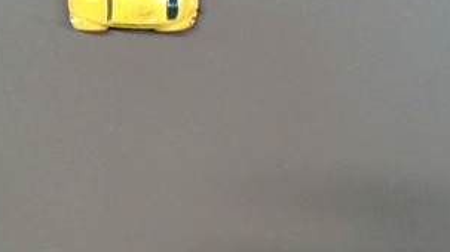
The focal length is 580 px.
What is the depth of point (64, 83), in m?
0.50
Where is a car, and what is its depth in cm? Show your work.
Pixel: (104, 0)
Edge pixels: (67, 1), (198, 1)
Apparent size = 198 − 67 = 131 px
Physical size ≈ 10.6 cm
Distance from the camera = focal length × physical size / apparent size = 580 × 10.6 / 131 = 46.9 cm
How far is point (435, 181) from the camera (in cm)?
50.3
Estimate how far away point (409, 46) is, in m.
0.48
